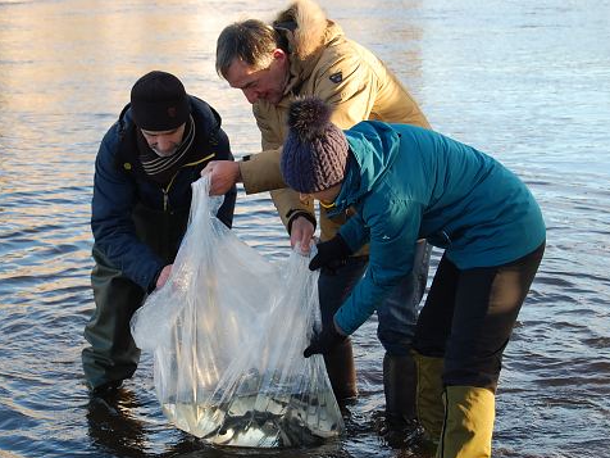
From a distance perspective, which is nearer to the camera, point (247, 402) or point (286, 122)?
point (286, 122)

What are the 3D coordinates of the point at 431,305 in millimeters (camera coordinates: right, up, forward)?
(478, -292, 4163)

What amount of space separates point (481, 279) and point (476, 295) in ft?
0.20

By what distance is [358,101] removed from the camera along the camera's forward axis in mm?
4178

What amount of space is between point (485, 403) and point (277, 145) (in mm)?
1510

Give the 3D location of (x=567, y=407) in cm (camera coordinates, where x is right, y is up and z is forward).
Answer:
(119, -81, 502)

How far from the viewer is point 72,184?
9.60m

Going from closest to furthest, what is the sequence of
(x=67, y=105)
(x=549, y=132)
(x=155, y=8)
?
1. (x=549, y=132)
2. (x=67, y=105)
3. (x=155, y=8)

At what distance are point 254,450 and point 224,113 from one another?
28.6ft

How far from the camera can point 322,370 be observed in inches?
181

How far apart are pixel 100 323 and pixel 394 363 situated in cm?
139

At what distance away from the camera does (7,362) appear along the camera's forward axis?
5.70 meters

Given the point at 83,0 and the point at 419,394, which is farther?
the point at 83,0

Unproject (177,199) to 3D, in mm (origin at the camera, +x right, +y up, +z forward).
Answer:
(-557, 129, 4764)

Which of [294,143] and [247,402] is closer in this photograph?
[294,143]

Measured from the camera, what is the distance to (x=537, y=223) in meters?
3.81

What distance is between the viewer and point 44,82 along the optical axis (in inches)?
625

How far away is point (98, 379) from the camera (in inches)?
205

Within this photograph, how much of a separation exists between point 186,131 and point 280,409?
4.05 feet

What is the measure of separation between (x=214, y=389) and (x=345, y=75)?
1421 millimetres

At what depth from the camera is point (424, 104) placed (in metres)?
13.4

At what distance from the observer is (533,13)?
25.4m

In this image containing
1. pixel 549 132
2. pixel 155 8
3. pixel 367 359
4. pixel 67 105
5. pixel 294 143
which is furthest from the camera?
pixel 155 8
